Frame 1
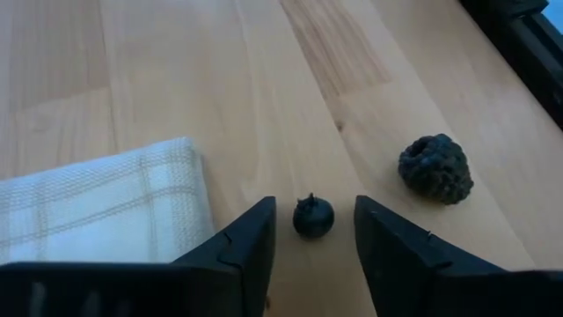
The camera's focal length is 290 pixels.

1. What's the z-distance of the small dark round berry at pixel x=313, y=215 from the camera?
103 mm
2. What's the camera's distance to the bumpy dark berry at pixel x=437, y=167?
102 mm
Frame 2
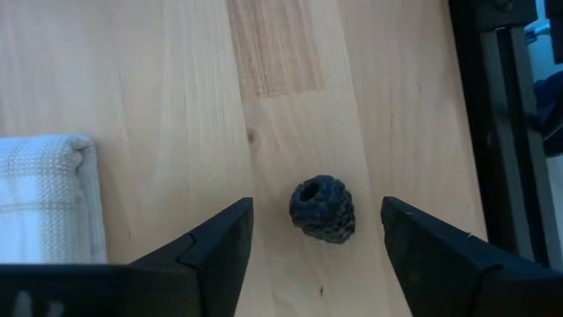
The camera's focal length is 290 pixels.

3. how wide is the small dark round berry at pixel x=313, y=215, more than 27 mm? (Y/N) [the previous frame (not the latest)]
N
